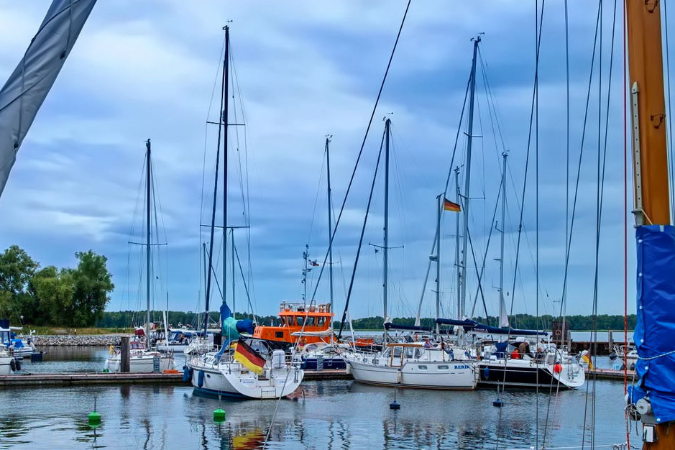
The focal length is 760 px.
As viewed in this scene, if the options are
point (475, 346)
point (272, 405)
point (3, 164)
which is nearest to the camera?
point (3, 164)

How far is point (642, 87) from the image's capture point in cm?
940

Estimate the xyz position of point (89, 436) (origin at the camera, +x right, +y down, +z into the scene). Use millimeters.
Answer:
(-9891, 8445, 29368)

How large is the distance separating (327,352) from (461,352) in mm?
13899

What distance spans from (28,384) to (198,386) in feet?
38.6

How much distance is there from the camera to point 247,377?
43256 mm

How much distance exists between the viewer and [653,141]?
927 centimetres

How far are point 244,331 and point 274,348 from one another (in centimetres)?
395

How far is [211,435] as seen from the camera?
3118cm

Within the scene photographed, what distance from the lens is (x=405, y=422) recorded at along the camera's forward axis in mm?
35994

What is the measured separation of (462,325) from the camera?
55755 mm

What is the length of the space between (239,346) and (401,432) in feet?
48.2

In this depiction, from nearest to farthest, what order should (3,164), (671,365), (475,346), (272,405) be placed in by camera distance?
(3,164)
(671,365)
(272,405)
(475,346)

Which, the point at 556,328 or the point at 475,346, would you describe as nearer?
the point at 475,346

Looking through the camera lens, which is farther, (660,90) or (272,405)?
(272,405)

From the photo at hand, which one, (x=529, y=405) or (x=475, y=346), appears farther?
(x=475, y=346)

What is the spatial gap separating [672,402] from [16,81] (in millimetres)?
7707

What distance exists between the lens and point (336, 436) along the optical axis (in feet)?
103

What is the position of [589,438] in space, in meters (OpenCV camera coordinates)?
(11.27, 9.63, 34.46)

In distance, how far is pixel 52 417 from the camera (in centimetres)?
3465

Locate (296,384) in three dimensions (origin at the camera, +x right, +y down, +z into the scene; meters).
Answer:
(-2.35, 9.11, 42.99)

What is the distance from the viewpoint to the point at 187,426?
33.3m

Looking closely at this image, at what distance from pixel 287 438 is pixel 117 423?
829 centimetres
